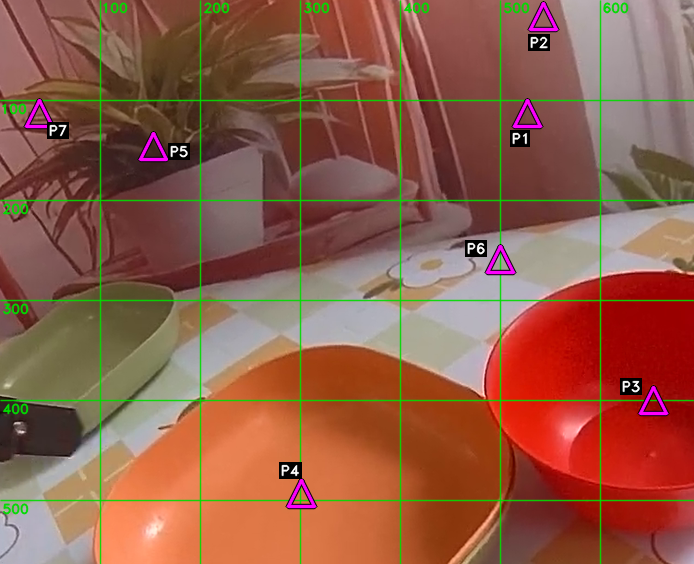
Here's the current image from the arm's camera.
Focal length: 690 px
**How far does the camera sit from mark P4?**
Roughly 12.1 in

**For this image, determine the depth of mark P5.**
Roughly 23.4 in

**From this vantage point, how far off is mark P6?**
Roughly 17.8 in

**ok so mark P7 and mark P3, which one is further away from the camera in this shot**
Mark P7

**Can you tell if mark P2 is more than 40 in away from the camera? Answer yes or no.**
No

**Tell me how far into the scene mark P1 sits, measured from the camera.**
Roughly 22.9 in

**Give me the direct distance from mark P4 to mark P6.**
Roughly 8.8 in

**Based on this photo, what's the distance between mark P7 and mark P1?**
Roughly 16.6 in

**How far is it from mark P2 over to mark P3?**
Roughly 14.6 in

